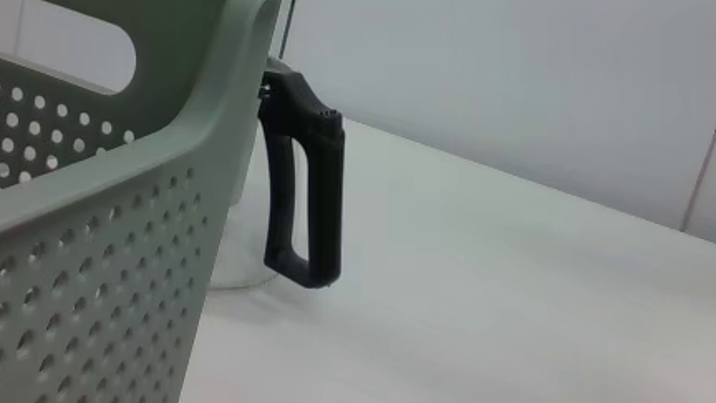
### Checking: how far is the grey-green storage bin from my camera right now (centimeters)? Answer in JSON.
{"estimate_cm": 20.4}

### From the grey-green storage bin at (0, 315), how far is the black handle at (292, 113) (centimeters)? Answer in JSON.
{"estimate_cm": 30.4}

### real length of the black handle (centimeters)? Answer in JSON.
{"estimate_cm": 11.1}

